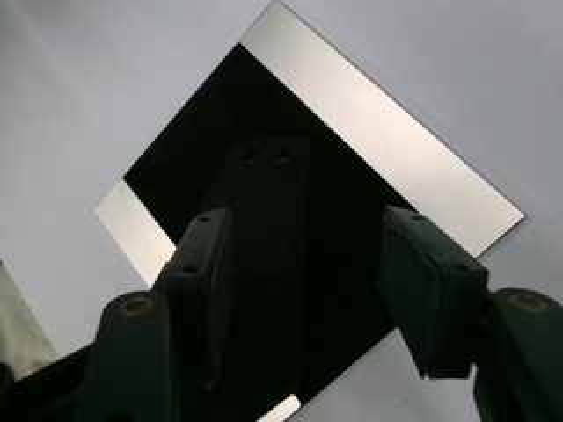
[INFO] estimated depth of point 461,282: 71 mm
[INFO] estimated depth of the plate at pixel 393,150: 179 mm
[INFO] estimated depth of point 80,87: 237 mm
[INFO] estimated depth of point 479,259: 168 mm
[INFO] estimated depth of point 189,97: 213 mm
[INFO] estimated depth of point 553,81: 162 mm
